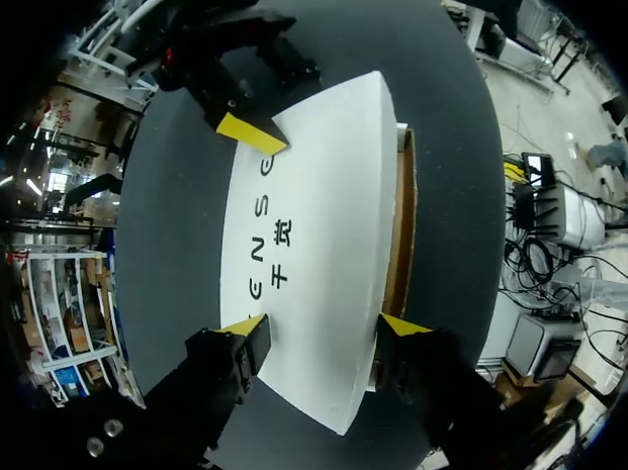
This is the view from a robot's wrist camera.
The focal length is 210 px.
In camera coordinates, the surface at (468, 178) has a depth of 14.9 centimetres.
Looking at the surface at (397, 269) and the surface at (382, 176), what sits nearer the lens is the surface at (382, 176).
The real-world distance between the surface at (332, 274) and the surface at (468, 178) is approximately 15.5 centimetres.
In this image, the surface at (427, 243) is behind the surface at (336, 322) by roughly 6.3 centimetres.
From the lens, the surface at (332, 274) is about 10.0 centimetres away.
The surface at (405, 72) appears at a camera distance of 17.1 centimetres.
